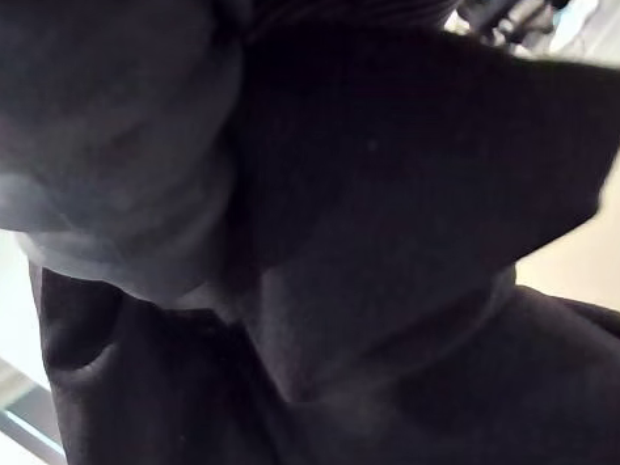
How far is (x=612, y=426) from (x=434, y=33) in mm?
91

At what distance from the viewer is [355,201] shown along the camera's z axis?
0.071 meters

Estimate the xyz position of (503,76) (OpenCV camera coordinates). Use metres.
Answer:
(0.030, -0.024, 0.066)

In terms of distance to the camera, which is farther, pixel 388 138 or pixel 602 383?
pixel 602 383

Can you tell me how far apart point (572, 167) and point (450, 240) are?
22 mm

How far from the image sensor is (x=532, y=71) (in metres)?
0.065

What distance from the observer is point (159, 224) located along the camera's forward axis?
65 millimetres

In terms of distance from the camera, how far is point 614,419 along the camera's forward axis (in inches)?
3.72

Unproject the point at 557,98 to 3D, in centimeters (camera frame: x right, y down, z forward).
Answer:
(3.7, -2.0, 6.6)

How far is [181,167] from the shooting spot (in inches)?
2.50

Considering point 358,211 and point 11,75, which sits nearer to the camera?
point 11,75

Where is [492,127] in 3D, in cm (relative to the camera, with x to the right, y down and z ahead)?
(2.9, -1.7, 6.8)

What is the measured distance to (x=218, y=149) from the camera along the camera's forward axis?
7.0cm

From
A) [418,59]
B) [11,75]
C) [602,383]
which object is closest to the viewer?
[11,75]

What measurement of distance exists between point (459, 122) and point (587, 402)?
72 mm

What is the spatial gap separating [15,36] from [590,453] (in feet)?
0.411

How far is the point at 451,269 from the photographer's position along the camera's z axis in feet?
0.240

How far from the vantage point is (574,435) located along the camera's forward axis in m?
0.094

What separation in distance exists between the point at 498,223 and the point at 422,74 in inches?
1.11

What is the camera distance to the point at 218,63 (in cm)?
5.3

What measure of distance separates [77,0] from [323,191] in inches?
1.80

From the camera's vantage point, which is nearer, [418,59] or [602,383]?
[418,59]

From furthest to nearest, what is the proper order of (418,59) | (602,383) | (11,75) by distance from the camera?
(602,383) → (418,59) → (11,75)
